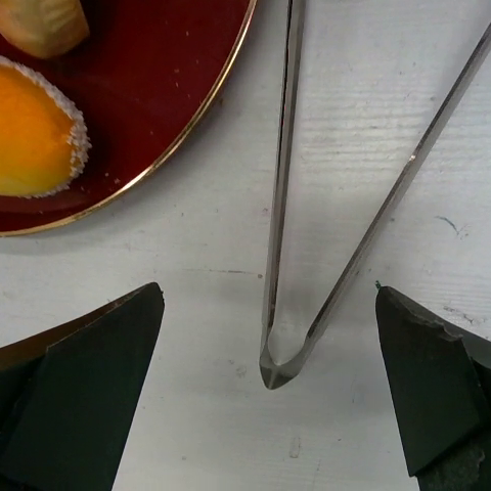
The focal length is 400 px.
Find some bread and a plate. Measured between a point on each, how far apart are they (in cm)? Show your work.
Bread: pixel (24, 145), depth ~ 16.5 cm
Plate: pixel (155, 60), depth ~ 20.0 cm
Offset in the image plane ~ 6.8 cm
Depth offset = 20.0 - 16.5 = 3.5 cm
Total distance = sqrt(offset in the image plane**2 + depth offset**2) = sqrt(6.8**2 + 3.5**2) = 7.6 cm
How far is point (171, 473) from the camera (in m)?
0.242
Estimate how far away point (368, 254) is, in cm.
20.1
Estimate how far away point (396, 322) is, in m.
0.126
